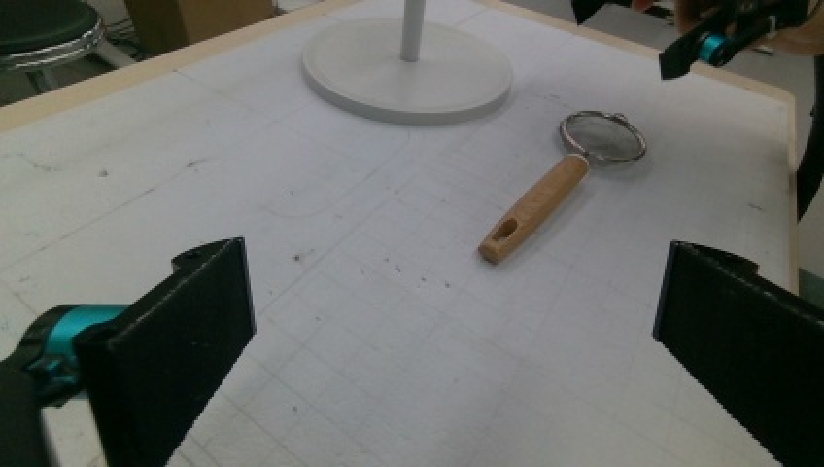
Do you know how wide the wooden handle is? Report lengths in millimetres. A rough figure will do. Return JSON.
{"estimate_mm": 21}
